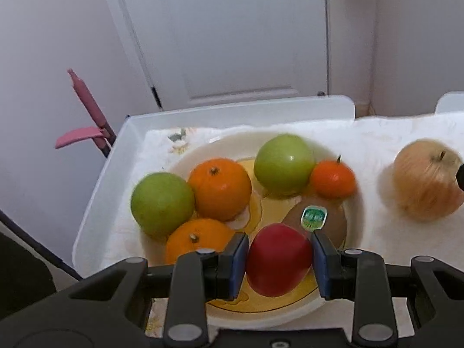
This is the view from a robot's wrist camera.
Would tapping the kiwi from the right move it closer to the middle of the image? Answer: Yes.
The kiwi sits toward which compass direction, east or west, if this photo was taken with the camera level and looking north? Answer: East.
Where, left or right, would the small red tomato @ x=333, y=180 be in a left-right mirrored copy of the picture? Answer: Left.
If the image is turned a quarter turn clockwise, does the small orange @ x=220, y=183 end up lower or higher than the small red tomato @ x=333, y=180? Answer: Higher.
